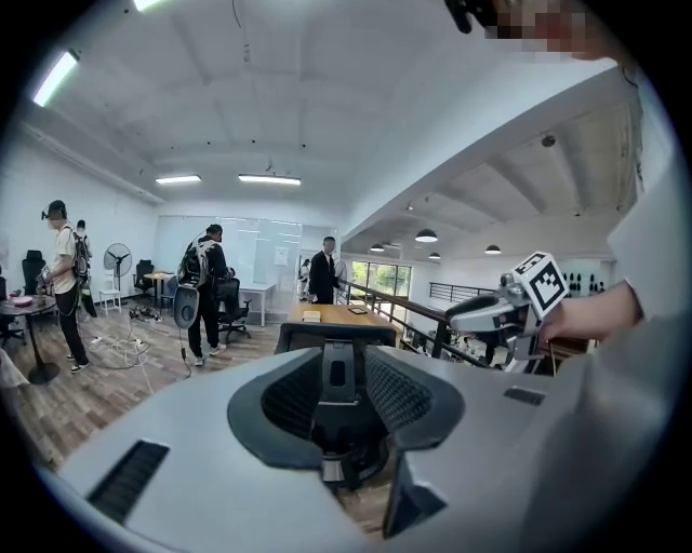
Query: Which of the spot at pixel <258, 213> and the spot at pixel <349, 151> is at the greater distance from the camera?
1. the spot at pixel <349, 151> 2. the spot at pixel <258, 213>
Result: 2
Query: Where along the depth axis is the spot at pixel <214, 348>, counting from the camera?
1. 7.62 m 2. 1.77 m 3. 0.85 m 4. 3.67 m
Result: 2
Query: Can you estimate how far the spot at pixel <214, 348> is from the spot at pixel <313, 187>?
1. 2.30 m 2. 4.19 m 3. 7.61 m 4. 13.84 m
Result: 2
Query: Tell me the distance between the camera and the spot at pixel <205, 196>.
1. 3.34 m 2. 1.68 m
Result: 1
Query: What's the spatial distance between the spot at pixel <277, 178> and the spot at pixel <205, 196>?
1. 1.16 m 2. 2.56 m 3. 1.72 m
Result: 2
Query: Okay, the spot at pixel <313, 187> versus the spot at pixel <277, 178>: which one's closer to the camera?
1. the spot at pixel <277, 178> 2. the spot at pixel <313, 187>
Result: 1
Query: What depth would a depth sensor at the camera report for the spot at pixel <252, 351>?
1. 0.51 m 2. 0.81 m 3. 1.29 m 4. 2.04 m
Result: 4
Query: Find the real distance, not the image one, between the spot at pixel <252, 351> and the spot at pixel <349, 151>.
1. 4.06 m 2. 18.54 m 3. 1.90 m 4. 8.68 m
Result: 1
